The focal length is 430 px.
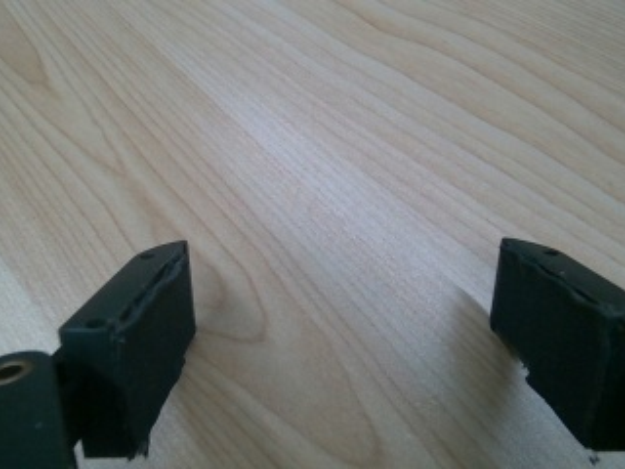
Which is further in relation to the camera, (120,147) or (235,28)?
(235,28)

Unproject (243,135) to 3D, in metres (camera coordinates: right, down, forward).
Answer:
(-0.022, -0.031, 0.134)

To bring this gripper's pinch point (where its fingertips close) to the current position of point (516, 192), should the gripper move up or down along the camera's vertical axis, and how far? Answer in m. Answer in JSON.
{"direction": "up", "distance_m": 0.019}

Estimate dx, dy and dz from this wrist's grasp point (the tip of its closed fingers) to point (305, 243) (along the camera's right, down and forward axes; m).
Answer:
(-0.009, -0.004, 0.003)

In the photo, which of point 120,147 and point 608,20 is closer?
point 120,147

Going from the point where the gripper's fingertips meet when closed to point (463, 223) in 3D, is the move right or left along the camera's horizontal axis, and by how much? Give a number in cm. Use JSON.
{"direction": "right", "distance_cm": 3.5}

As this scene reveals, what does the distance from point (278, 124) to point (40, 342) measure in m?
0.090

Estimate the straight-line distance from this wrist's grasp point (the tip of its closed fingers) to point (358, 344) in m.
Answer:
0.023

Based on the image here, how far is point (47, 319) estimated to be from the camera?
0.104 m

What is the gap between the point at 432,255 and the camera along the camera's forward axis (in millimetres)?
114

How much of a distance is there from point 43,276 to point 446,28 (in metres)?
0.159

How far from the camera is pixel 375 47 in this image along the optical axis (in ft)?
0.510

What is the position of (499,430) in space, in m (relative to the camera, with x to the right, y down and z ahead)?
(0.041, 0.043, 0.093)

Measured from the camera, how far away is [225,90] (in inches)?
5.65

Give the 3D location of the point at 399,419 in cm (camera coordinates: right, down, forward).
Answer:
(1.9, 4.1, 9.4)

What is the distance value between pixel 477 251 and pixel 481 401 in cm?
3.9

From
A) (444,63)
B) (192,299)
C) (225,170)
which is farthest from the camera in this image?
(444,63)

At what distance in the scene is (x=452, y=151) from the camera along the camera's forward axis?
5.19 inches

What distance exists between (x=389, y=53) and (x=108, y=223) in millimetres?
112

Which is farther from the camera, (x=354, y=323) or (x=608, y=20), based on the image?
(x=608, y=20)

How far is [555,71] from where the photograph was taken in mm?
151

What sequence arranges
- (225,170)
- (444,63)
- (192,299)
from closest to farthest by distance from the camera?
(192,299)
(225,170)
(444,63)

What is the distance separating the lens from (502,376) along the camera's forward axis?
9.8cm

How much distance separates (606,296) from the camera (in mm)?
64

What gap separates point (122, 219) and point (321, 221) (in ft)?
0.183

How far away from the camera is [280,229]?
0.117 metres
